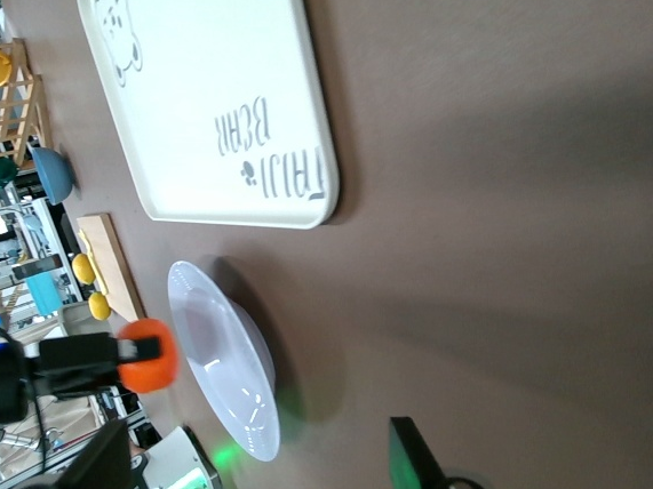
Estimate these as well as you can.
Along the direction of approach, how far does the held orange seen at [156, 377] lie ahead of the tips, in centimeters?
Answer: 28.3 centimeters
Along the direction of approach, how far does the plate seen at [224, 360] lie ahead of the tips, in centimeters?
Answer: 34.1 centimeters
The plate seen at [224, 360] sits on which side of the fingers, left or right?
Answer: left
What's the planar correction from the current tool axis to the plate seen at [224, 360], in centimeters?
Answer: 6.1 centimeters to the left, 9.2 centimeters down
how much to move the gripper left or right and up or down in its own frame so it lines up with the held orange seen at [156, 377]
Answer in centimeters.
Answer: 12.4 centimeters to the left, 9.1 centimeters down
